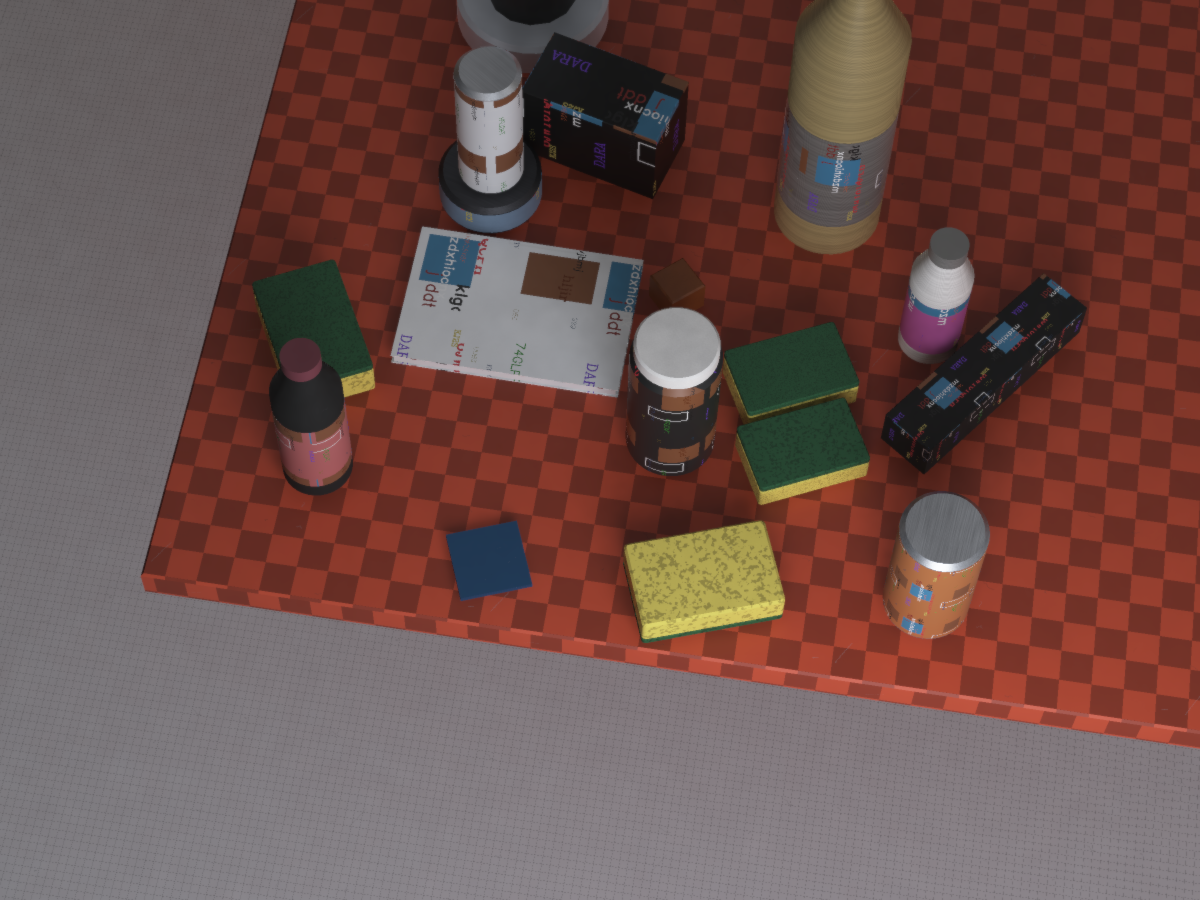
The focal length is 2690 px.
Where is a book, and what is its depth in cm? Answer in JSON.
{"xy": [518, 311], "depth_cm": 216.8}
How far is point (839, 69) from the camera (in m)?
2.005
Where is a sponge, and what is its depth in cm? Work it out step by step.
Location: (790, 373)
Edge pixels: (731, 392), (849, 359)
Apparent span = √((849 - 731)² + (392 - 359)²) = 123 px
Real span ≈ 9.8 cm
Distance = focal length × real span / apparent span = 2690 × 9.8 / 123 = 214.3 cm
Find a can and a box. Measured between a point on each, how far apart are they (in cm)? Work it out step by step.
Can: at (935, 564), depth ≈ 193.9 cm
Box: at (604, 115), depth ≈ 217.6 cm
Gap in the image plane ≈ 42.6 cm
Depth gap = 217.6 - 193.9 = 23.7 cm
Straight-line distance = √(gap in the image plane² + depth gap²) = √(42.6² + 23.7²) = 48.7 cm
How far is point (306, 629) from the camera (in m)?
2.921
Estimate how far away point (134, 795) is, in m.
2.825
